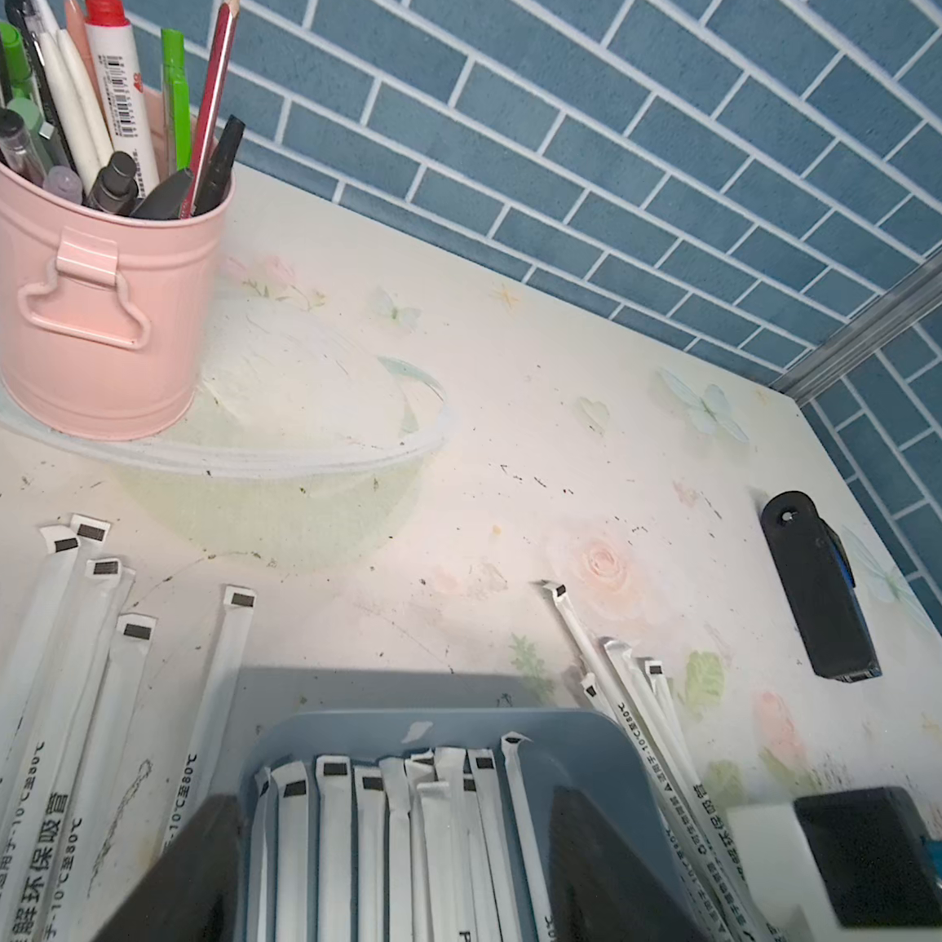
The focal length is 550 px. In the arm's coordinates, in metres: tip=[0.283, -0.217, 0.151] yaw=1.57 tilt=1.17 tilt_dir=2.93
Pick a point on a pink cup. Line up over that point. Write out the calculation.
Pink cup: pixel (103, 284)
Where the gripper would land: (214, 871)
Gap right in the image ≈ -0.090 m
Gap up in the image ≈ 0.160 m
Image right, in the arm's axes = (cos(yaw), sin(yaw)) = (cos(1.57), sin(1.57)) = (0.001, 1.000)
Image up, in the arm's axes = (-sin(yaw), cos(yaw)) = (-1.000, 0.001)
Move = gap right × image right + gap up × image up = -0.090 × (0.001, 1.000) + 0.160 × (-1.000, 0.001) = (-0.160, -0.090) m
Goal = tip + move = (0.283, -0.217) + (-0.160, -0.090) = (0.123, -0.307) m
Distance to move = √((-0.160)² + (-0.090)²) = 0.184 m
Already lined up (within 0.02 m)? 0.184 ≥ 0.02, so no
